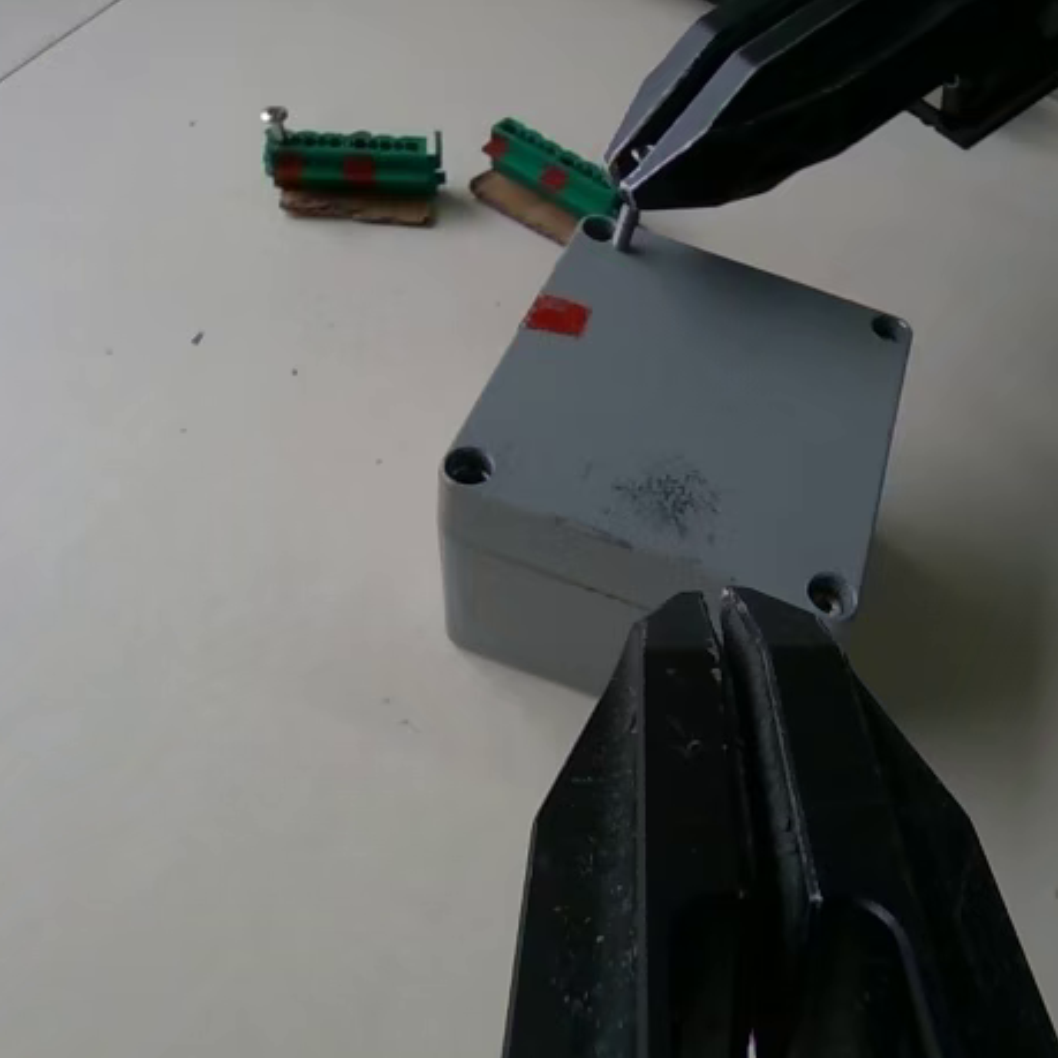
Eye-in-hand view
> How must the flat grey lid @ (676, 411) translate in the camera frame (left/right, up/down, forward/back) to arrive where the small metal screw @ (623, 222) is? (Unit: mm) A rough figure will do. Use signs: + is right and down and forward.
-10, -40, 16
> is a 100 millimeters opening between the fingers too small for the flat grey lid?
Nope
